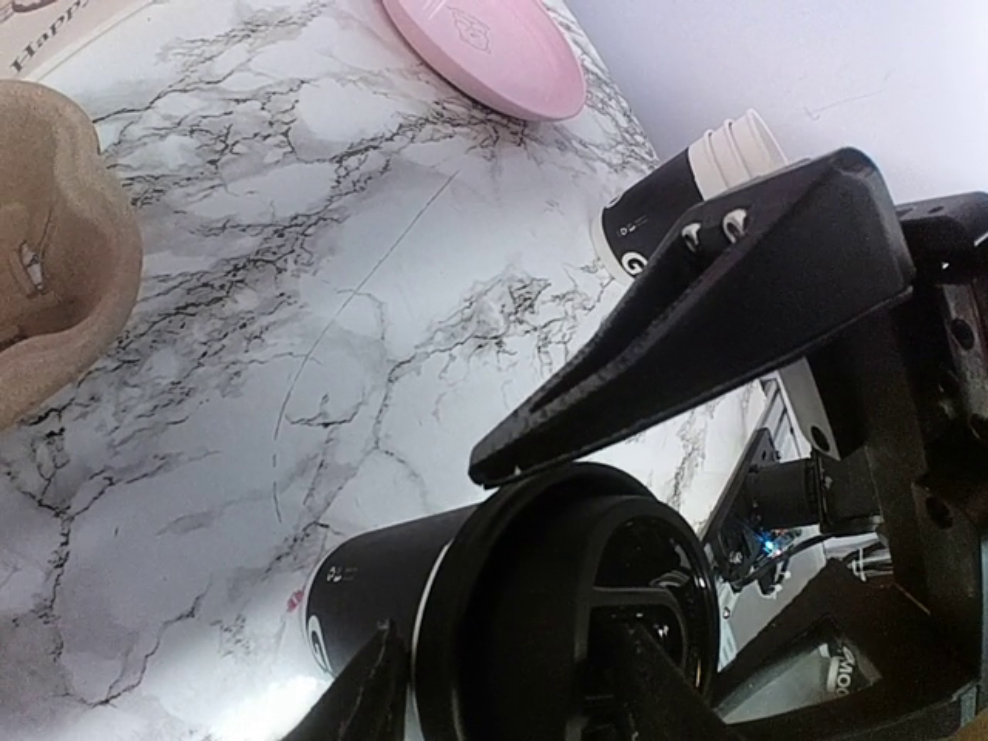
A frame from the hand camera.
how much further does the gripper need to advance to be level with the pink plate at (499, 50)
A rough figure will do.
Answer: It's 0.36 m.
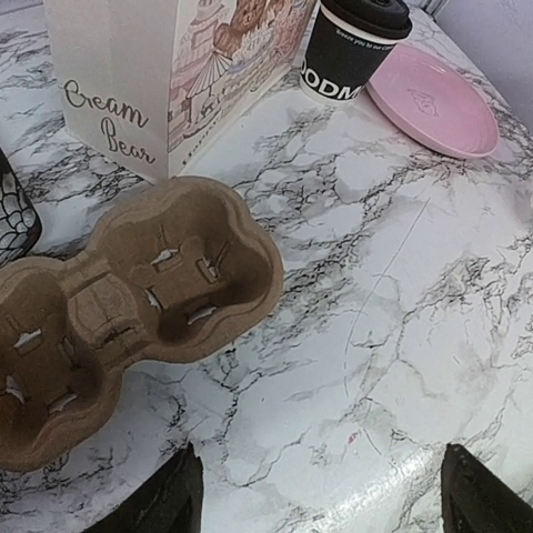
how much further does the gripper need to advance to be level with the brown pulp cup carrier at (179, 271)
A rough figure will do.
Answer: It's 0.16 m.
